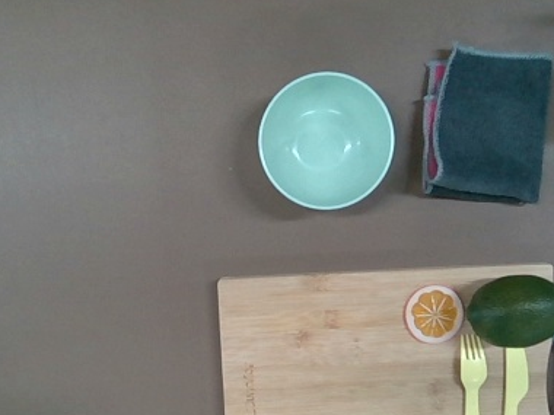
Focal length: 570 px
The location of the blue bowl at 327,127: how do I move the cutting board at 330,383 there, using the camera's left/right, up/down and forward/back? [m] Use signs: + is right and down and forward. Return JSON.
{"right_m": -0.007, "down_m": -0.250, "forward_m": -0.031}
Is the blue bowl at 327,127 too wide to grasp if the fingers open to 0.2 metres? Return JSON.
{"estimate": false}
